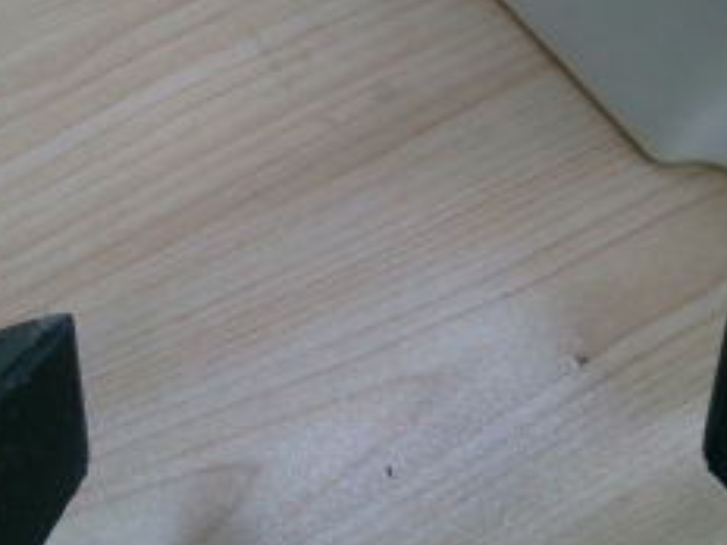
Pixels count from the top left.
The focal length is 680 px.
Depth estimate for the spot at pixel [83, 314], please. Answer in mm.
149 mm
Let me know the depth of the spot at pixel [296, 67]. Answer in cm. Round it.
18 cm
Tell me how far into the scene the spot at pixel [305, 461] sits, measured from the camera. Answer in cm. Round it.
13 cm
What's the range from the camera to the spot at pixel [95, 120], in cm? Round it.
18 cm
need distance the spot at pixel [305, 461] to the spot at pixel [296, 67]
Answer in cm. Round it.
11 cm
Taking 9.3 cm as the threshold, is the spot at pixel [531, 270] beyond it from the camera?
yes
